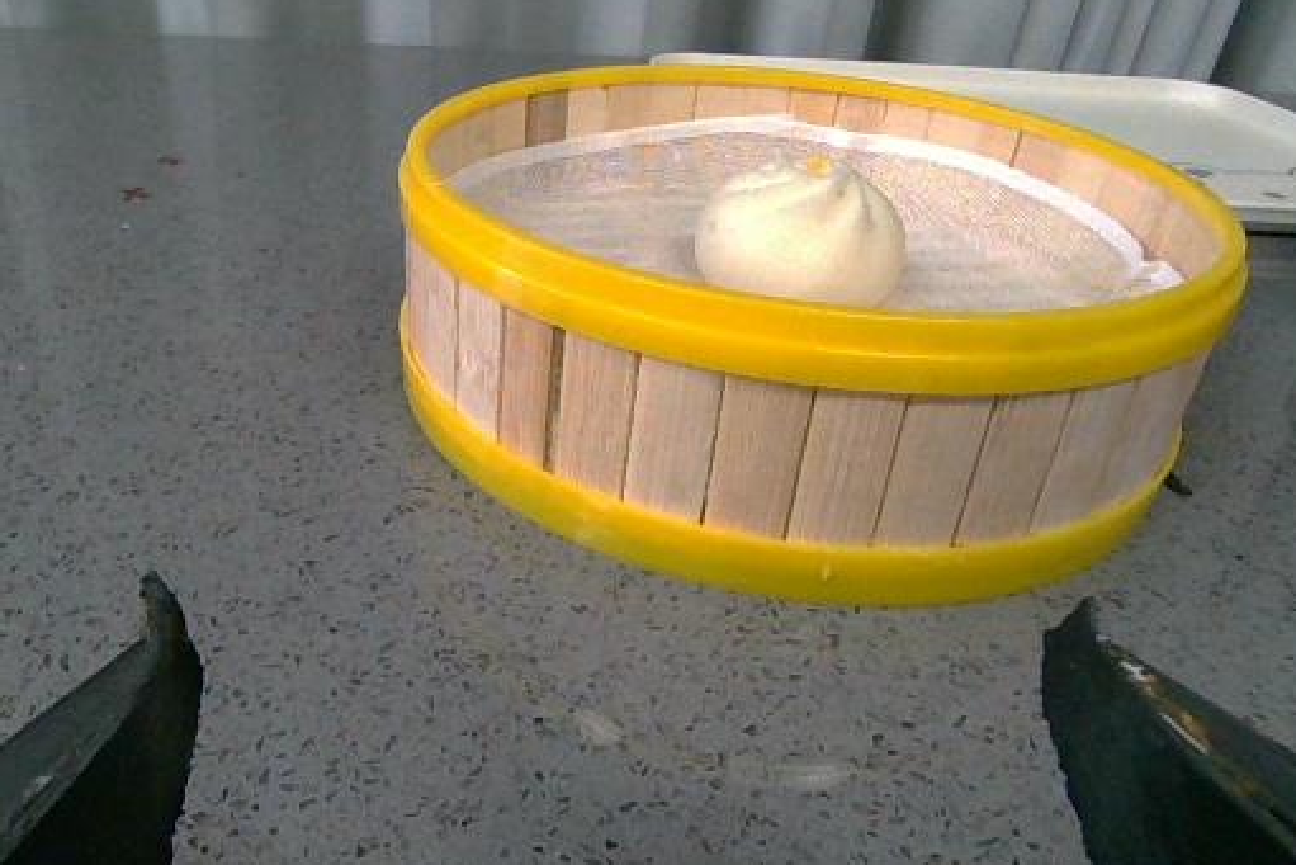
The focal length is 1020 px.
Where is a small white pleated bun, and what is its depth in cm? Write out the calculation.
Pixel: (800, 237)
Edges: (702, 218), (904, 239)
Size in the image = sqrt((904 - 702)^2 + (239 - 218)^2) = 203 px
Physical size ≈ 5.4 cm
Distance = focal length * physical size / size in the image = 1020 * 5.4 / 203 = 27.1 cm
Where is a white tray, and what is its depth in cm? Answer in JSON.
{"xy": [1205, 143], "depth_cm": 60.0}
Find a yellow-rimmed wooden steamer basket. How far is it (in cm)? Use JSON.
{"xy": [800, 445], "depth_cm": 19.8}
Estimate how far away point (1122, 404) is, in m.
0.206
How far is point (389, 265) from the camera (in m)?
0.371
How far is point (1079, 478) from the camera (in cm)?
21.2
